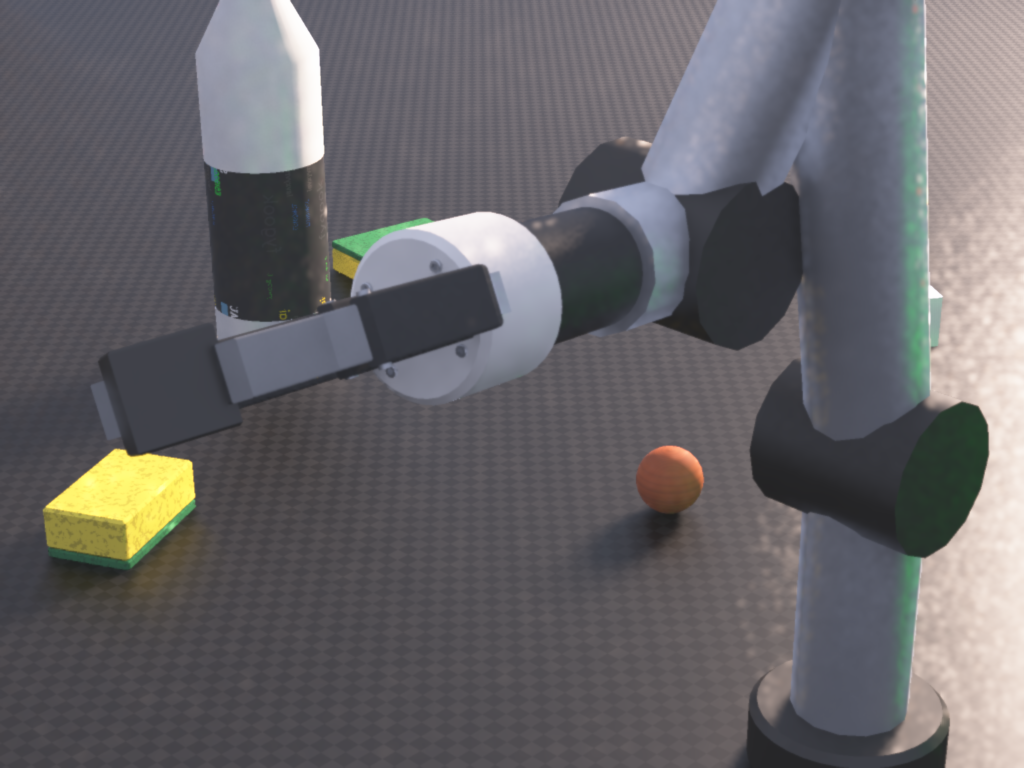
Now determine: the sponge seen at (119,509) or the cube seen at (167,391), which is farther from the camera?
=> The sponge.
Along the viewing direction, how far away is the surface at (589,297)?
=> 721 mm.
For the surface at (864,594) and the surface at (119,557), which is farther from the camera?
=> The surface at (119,557).
Estimate how far from the lens the ball seen at (669,479) is.
=> 1172 mm.
Depth estimate for the surface at (467,295), please.
=> 613 mm.
is the surface at (102,559) behind the surface at (169,443) depth-wise
Answer yes or no.
=> Yes.
From where this photo was taken, how far away is the surface at (119,688)?
=> 1020 mm.
Tell me the distance between the surface at (119,557) and the surface at (102,559).
=> 13 mm.
